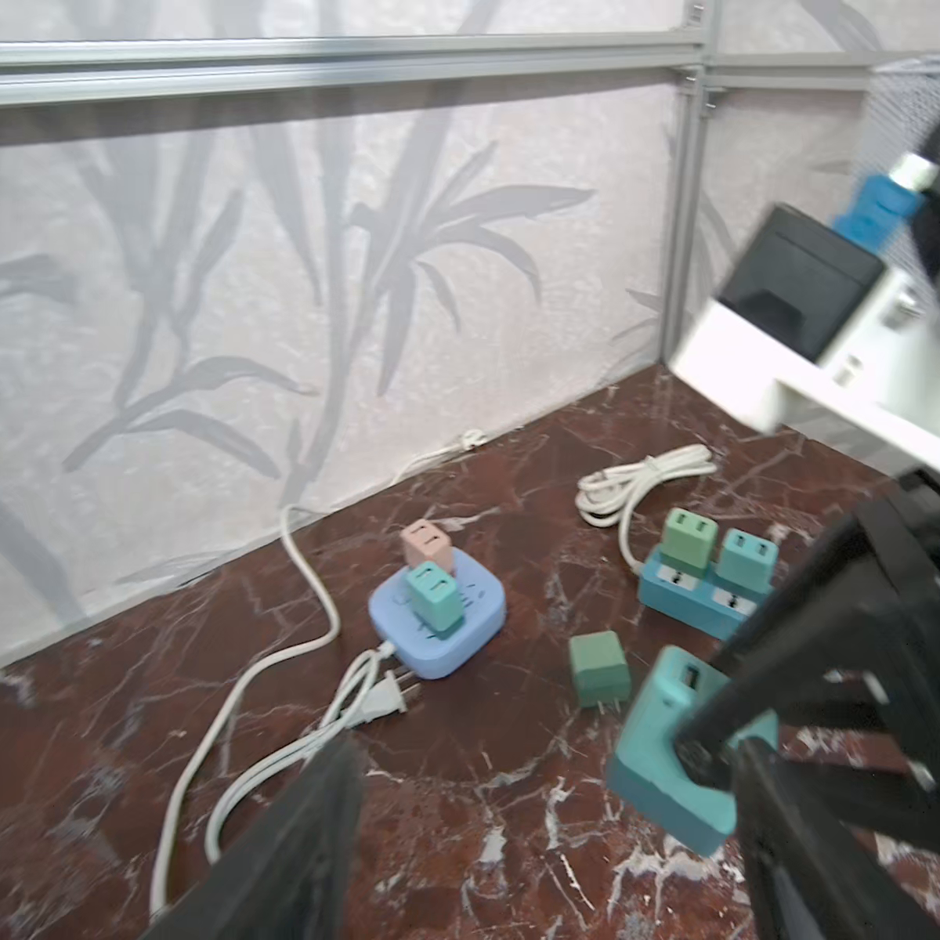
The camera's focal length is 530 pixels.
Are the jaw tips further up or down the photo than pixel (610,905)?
up

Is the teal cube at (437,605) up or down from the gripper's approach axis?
down

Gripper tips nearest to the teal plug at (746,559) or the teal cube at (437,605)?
teal cube

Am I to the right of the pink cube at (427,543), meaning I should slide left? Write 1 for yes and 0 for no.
1

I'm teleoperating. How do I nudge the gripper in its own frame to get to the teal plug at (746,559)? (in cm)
16.5 to the right, 16.6 down, 28.7 forward

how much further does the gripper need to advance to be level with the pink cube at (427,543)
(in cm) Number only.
31.2

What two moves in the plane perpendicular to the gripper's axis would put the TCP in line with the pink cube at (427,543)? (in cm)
9.7 to the left, 16.5 down

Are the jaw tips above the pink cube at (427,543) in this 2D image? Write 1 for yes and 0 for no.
0

